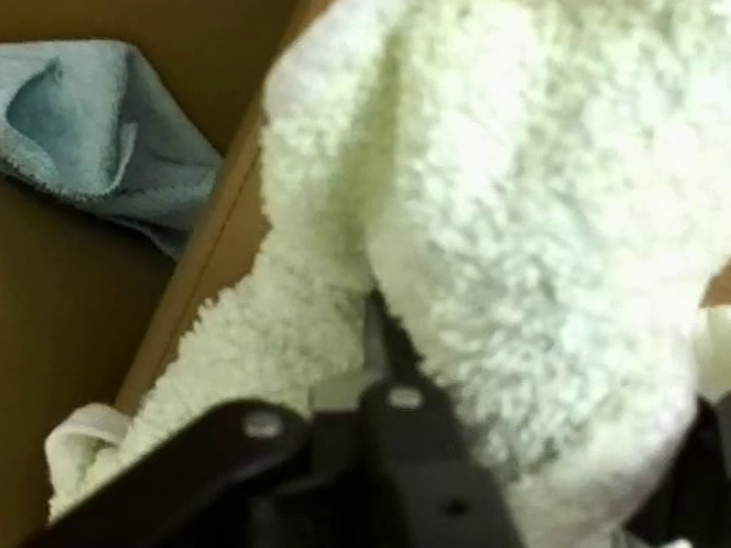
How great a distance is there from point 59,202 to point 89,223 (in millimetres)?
20

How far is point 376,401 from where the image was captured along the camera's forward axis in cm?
12.5

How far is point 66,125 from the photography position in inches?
20.24

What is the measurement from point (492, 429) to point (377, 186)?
0.120 ft

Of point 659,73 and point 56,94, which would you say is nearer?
point 659,73

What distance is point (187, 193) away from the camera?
1.764ft

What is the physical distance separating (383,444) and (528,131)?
46 mm

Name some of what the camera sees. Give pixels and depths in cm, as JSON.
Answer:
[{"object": "fluffy cloth", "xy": [581, 100], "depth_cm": 13.1}, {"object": "blue cloth", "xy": [51, 115], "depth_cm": 51.5}]

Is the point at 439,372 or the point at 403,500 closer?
the point at 403,500

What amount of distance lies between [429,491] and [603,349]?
0.130 ft

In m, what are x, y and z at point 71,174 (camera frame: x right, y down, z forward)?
(-0.153, -0.052, 0.509)

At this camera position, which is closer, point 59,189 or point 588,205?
point 588,205

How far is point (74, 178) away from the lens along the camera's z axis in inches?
20.04

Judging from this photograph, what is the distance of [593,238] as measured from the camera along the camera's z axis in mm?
130

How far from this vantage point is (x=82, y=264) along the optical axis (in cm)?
49.9

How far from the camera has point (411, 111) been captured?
0.133 m

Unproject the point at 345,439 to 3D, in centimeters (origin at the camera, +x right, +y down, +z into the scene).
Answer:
(-0.3, 2.1, 12.7)

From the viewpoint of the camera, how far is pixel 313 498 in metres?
0.120
